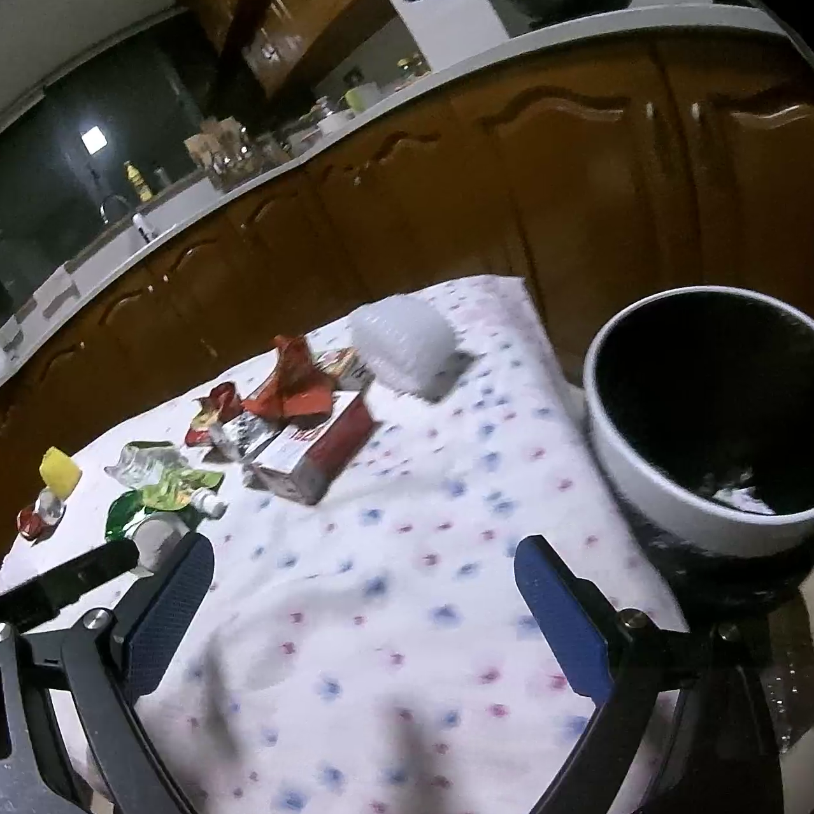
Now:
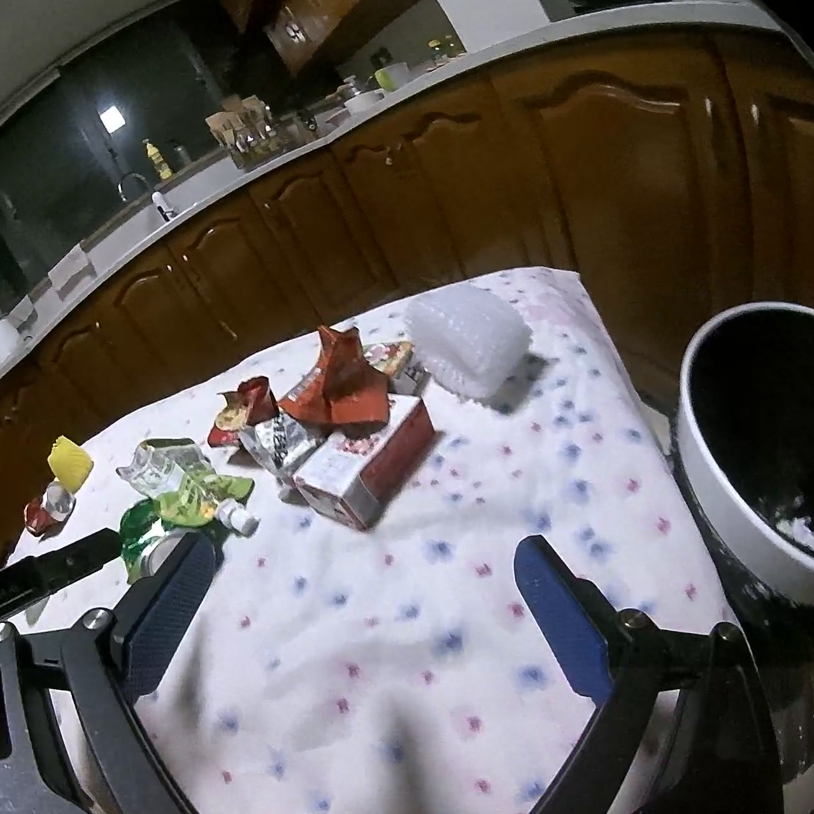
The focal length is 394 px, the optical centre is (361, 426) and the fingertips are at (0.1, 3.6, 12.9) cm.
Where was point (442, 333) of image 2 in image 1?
[378, 337]
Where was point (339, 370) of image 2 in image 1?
[291, 372]
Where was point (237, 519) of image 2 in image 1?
[209, 503]
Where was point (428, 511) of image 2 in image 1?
[364, 485]
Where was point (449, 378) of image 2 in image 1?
[387, 376]
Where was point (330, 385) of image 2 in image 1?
[283, 385]
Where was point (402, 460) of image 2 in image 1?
[344, 445]
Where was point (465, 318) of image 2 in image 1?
[396, 323]
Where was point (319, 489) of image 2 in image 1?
[273, 470]
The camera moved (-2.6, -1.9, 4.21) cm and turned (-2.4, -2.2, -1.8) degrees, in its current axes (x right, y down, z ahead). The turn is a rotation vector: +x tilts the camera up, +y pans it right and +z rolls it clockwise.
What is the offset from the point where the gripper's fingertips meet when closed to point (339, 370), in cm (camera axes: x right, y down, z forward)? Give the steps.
Match in image 1: (291, 372)
Lens distortion: small
Corrected for the turn = (291, 372) rotated by (2.4, 2.2, 1.8) degrees = (308, 354)
Disparity in x = 308 - 339 = -31 px
Pixels from centre = 308 - 361 = -53 px
Depth = (focal length * move right - pixels from centre * move ahead) / disparity = (394 * (-2.6) - (-53) * 4.21) / (-31) = (-1024.4 - (-223.13)) / (-31) = -801.27 / (-31) = 25.8 cm
Right of the camera = (x - centre x) * depth / focal length = (339 - 361) * 25.8 / 394 = -1.4 cm
Down from the camera = (y - centre y) * depth / focal length = (370 - 426) * 25.8 / 394 = -3.7 cm
Offset = (right, down, depth) - fingertips = (-1.4, -3.7, 25.8) - (0.1, 3.6, 12.9) = (-1.5, -7.3, 12.9) cm
Is that point where the fingertips would close? no
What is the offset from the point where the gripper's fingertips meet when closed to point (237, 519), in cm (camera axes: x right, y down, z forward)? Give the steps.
Match in image 1: (209, 503)
Lens distortion: small
Corrected for the turn = (209, 503) rotated by (2.4, 2.2, 1.8) degrees = (225, 481)
Disparity in y = 481 - 519 = -38 px
Pixels from centre = 481 - 426 = 55 px
Depth = (focal length * move down - pixels from centre * move ahead) / disparity = (394 * (-1.9) - 55 * 4.21) / (-38) = (-748.6 - 231.55) / (-38) = -980.15 / (-38) = 25.8 cm
Right of the camera: about -8.5 cm
Down from the camera: about 6.4 cm
Offset = (right, down, depth) - fingertips = (-8.5, 6.4, 25.8) - (0.1, 3.6, 12.9) = (-8.6, 2.8, 12.9) cm
Is that point where the fingertips would close? no
